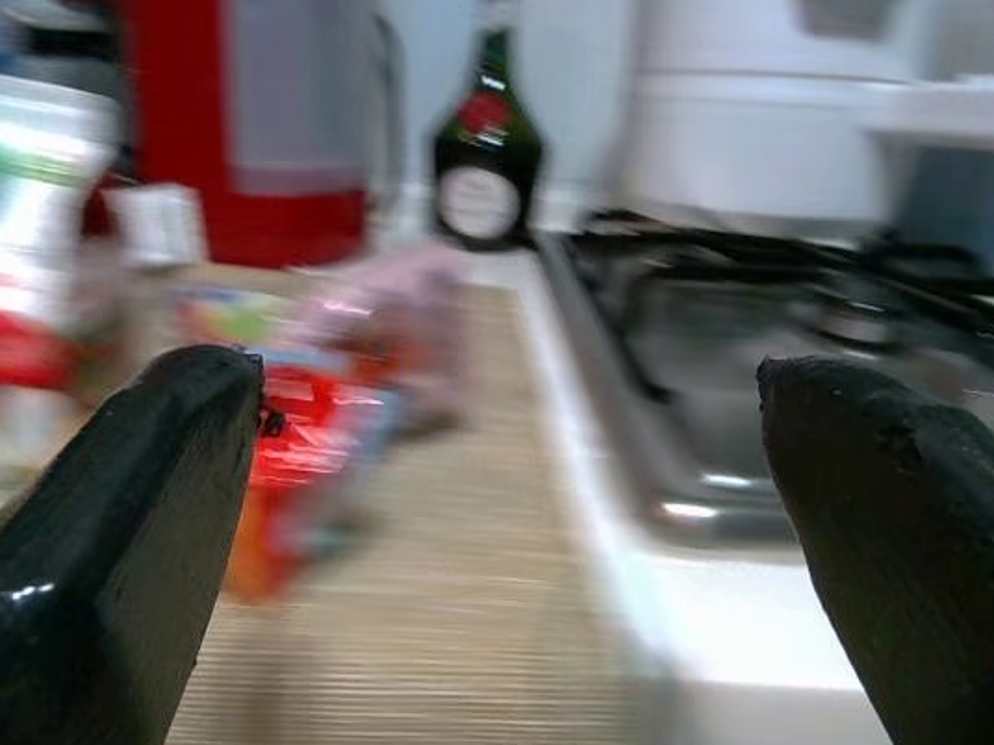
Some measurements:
width of the label @ (x=477, y=199) in scene (mm): 62
the dark bottle @ (x=488, y=147) depth (from camera) (mm): 573
sensor-to-label @ (x=477, y=199) distance (mm): 582
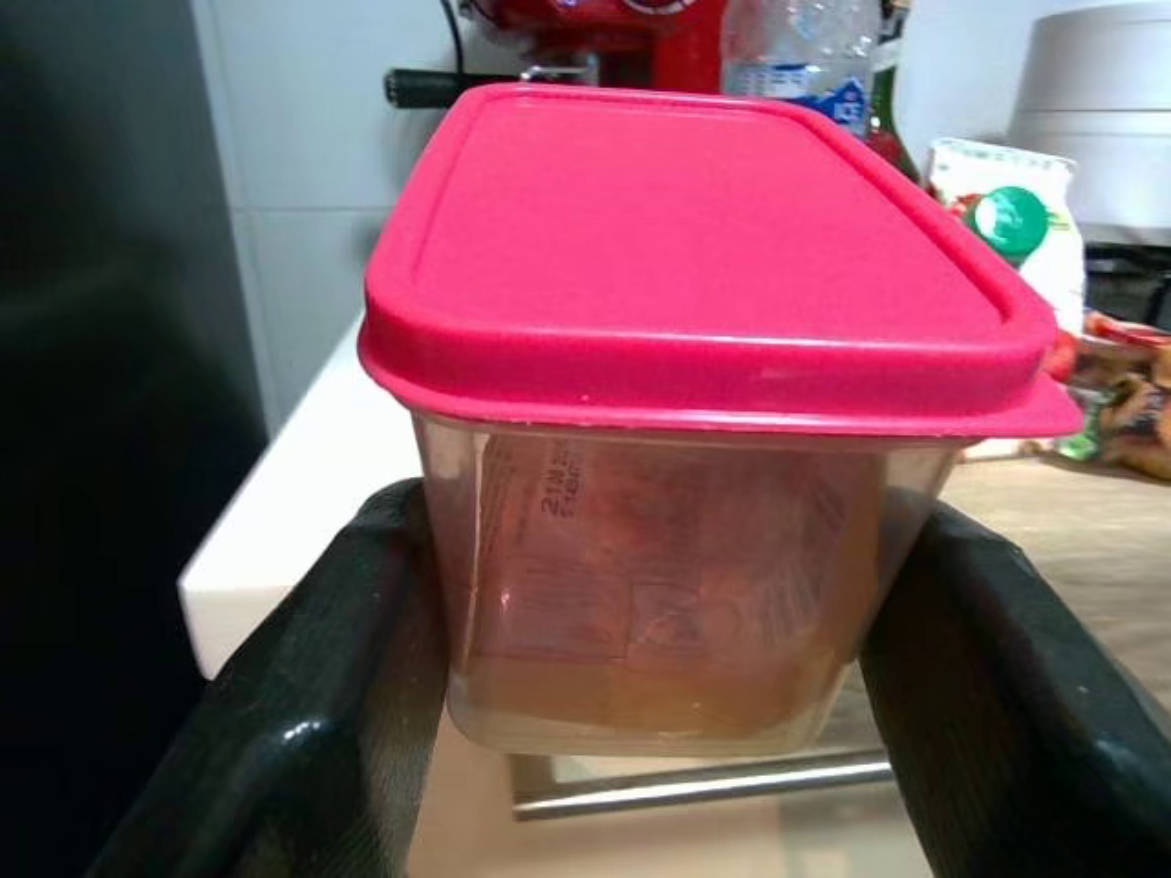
width of the pink-lidded container @ (x=698, y=355) in scene (mm): 55
the pink-lidded container @ (x=698, y=355) depth (from camera) (mm): 60
sensor-to-pink lid @ (x=599, y=256) distance (mm): 75
